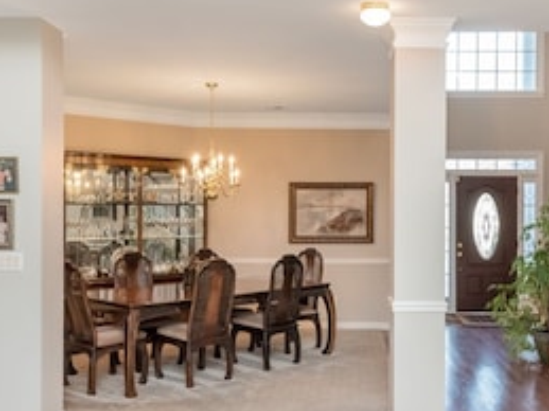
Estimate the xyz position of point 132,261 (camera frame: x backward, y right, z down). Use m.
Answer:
(-6.27, -1.18, 0.47)

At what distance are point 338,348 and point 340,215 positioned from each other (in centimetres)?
197

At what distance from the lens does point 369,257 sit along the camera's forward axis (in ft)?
28.2

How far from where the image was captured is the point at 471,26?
4.40 meters

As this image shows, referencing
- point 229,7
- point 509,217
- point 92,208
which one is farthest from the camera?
point 509,217

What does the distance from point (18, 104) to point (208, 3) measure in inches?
51.9

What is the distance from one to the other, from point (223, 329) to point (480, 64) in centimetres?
515

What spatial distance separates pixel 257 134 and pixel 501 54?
3.24 m

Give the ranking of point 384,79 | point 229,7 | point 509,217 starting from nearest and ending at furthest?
point 229,7 < point 384,79 < point 509,217

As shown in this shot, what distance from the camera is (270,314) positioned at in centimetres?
633

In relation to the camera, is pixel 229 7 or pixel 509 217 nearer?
pixel 229 7

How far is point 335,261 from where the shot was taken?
8.60 metres

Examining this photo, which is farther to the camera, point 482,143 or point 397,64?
point 482,143

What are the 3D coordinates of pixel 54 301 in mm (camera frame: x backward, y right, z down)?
(-4605, -1342, 593)

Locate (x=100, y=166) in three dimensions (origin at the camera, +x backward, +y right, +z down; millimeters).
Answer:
(-7677, -1769, -403)

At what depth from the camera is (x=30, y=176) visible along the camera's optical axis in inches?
173

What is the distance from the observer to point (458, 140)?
8958mm

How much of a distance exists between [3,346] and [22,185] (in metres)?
0.95

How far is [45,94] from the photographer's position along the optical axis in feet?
14.6

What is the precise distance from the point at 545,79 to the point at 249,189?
12.8 feet

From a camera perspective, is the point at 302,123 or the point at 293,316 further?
the point at 302,123

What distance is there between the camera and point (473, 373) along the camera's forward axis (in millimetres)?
5997

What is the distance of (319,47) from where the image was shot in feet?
16.5
